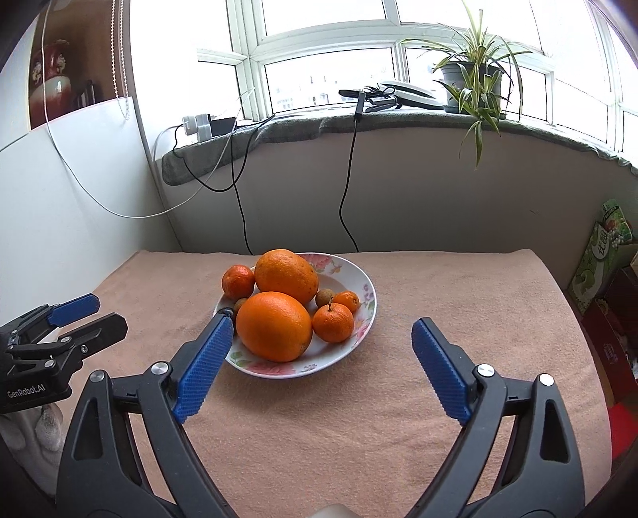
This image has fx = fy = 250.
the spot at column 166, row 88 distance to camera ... 49.1 cm
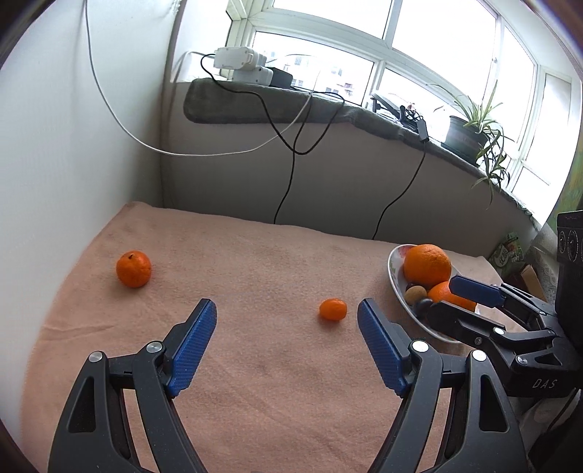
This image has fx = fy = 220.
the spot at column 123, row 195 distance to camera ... 27.9 cm
